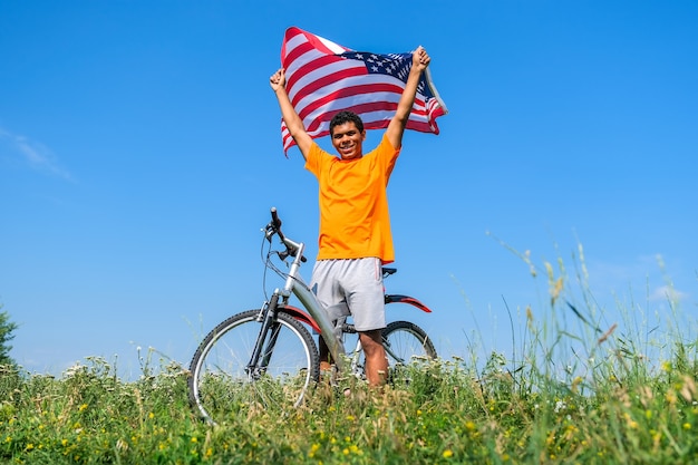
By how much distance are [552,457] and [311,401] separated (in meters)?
2.09

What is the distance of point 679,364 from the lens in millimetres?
5473

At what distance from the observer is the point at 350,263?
6.12 meters

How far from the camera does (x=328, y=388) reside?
561cm

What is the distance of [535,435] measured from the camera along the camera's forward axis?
334cm

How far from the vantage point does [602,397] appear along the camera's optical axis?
4277mm

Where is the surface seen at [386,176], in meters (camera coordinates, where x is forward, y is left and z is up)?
(6.43, -0.33, 0.50)

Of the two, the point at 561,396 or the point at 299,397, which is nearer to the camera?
the point at 561,396

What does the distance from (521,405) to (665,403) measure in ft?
3.15

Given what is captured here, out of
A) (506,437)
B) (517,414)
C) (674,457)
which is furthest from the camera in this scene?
(517,414)

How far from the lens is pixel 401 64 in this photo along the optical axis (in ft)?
26.0

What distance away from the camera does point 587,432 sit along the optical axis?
376cm

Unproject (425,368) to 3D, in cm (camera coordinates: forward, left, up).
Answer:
(656, -70, -124)

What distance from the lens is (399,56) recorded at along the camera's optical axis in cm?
794

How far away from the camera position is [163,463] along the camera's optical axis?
4395mm

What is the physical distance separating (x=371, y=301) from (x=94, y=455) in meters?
2.45

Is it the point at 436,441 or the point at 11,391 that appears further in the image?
the point at 11,391

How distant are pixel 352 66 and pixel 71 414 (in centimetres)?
466

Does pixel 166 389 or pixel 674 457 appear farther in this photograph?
pixel 166 389

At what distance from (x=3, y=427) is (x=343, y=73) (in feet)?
16.3

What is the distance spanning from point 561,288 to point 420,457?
4.26 ft

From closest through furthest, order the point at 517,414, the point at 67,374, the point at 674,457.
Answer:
the point at 674,457 → the point at 517,414 → the point at 67,374

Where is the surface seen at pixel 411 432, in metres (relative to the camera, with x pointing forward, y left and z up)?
(4.40, -0.39, -1.22)
